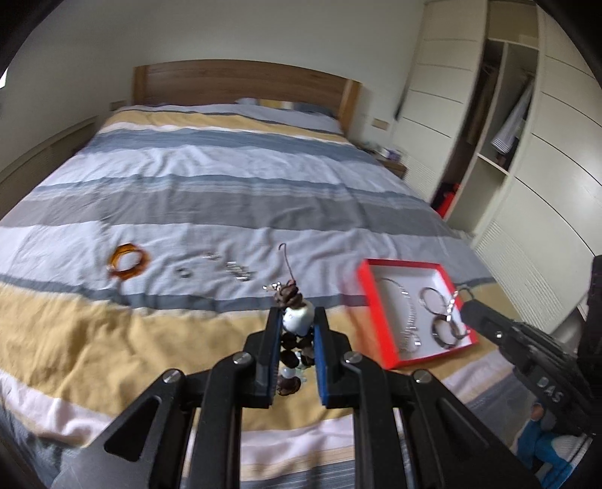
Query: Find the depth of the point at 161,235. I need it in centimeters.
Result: 39.6 cm
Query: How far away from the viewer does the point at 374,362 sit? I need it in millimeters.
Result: 75 mm
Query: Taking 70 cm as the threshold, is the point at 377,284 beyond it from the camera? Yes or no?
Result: no
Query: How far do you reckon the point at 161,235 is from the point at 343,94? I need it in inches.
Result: 71.9 in
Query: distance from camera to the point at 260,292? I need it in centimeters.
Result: 35.9 cm
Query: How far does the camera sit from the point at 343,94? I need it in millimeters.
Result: 1545 mm
